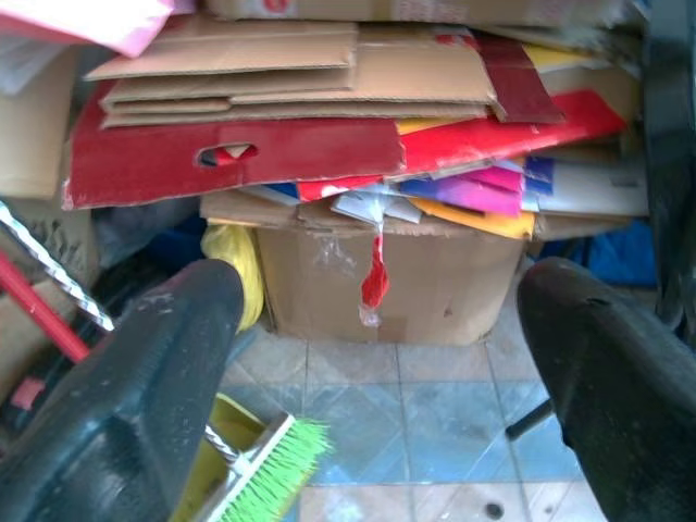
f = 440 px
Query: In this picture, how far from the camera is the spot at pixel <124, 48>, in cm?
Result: 40.7cm
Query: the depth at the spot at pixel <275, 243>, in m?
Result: 0.758m
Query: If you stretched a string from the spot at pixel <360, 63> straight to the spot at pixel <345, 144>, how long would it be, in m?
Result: 0.097m
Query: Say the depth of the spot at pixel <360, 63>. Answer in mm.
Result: 430mm
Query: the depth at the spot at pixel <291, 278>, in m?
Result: 0.797m
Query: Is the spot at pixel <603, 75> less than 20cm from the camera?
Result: Nope
